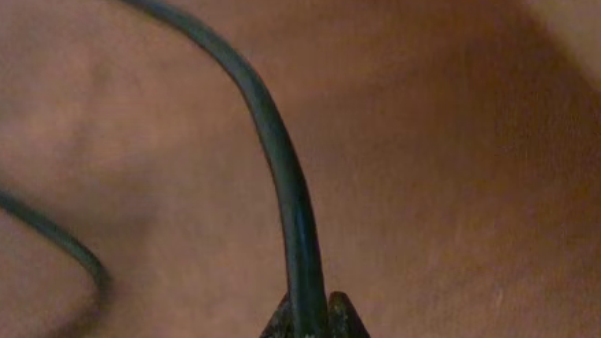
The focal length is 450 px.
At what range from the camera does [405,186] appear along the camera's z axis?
22.6cm

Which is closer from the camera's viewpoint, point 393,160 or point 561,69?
point 393,160

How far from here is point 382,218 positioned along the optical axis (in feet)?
0.71

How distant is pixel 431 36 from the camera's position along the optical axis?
0.28m

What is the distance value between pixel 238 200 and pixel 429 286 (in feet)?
0.32

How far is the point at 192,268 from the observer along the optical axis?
7.60 inches

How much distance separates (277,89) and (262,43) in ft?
0.11

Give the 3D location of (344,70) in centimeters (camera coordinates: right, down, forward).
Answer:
(2.6, -5.7, 25.5)

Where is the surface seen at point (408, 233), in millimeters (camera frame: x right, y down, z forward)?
(53, 31, 214)

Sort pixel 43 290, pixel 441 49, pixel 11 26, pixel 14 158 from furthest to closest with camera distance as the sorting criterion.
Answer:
pixel 441 49, pixel 11 26, pixel 14 158, pixel 43 290

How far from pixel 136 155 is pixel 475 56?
20.9 centimetres

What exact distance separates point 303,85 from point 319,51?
0.091 feet

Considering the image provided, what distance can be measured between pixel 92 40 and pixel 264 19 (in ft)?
0.32

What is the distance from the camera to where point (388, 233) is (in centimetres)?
21.3

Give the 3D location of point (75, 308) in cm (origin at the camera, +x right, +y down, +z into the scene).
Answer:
(-8.9, 5.6, 18.0)

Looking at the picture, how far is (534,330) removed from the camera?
0.659 ft

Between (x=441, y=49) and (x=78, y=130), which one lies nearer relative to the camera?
(x=78, y=130)

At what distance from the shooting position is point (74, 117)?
0.22 m

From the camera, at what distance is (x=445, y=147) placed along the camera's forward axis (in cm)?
24.1

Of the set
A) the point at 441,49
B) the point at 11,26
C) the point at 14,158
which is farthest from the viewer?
the point at 441,49

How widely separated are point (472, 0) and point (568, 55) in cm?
7.4

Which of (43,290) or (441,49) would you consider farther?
(441,49)

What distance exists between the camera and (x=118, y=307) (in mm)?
182
